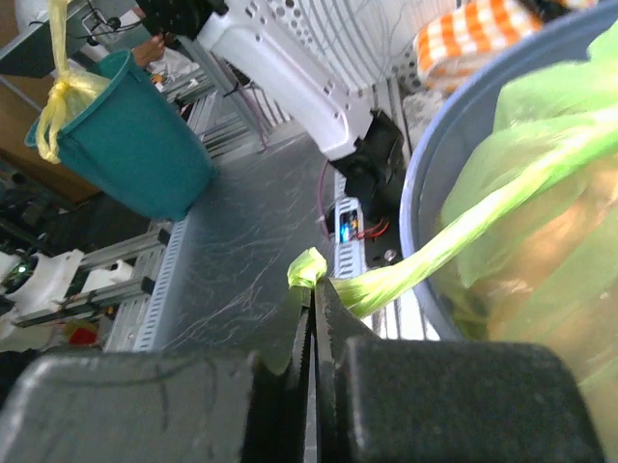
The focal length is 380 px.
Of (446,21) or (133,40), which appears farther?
(133,40)

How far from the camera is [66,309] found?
791mm

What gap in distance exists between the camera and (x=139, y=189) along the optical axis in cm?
72.6

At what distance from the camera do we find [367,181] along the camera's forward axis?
1.488 ft

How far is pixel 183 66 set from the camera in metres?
1.577

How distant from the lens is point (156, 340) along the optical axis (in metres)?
0.641

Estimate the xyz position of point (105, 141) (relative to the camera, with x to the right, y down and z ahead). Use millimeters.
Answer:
(-349, -163, 633)

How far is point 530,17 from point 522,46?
421 mm

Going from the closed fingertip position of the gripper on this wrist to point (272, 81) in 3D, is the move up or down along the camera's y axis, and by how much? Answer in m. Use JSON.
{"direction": "up", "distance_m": 0.177}

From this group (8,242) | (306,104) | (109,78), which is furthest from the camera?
(8,242)

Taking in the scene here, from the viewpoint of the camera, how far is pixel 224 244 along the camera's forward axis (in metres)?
0.695

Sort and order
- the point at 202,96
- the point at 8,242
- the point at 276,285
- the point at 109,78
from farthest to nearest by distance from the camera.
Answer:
1. the point at 8,242
2. the point at 202,96
3. the point at 109,78
4. the point at 276,285

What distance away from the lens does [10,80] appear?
259.7 centimetres

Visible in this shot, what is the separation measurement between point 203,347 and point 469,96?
51.2 centimetres

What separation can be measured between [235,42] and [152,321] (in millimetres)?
510

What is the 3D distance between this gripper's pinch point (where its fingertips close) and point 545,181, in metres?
0.103

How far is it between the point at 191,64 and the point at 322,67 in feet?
4.721

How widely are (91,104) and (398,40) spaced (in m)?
0.542

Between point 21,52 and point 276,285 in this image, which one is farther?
point 21,52

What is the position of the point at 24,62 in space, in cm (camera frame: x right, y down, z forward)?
(-60.8, -37.2, 78.8)

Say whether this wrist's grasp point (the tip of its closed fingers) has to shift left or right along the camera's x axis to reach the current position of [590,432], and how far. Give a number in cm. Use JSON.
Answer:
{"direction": "right", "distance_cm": 2.3}

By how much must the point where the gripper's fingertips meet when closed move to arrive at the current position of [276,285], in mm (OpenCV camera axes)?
(-52, 56, 429)

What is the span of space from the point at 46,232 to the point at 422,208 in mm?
3930

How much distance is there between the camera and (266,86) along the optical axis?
391 mm

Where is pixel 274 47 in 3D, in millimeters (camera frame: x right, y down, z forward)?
(-35, -185, 364)

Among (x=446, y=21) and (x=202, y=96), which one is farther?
(x=202, y=96)

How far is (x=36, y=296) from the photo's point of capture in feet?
2.650
